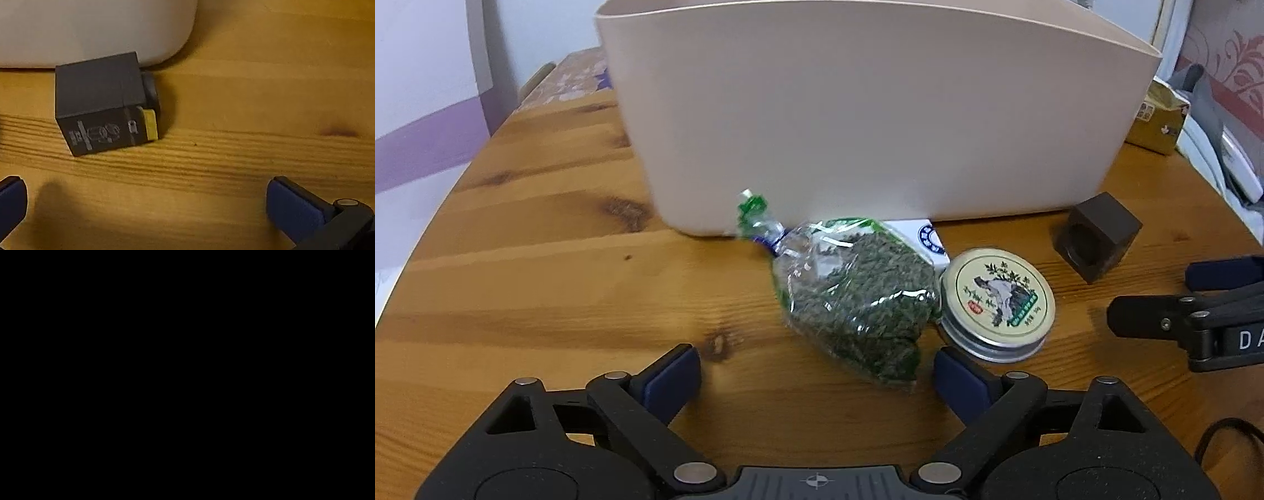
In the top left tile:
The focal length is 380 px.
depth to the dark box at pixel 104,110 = 15.5 cm.
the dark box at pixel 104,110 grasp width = 4.6 cm.
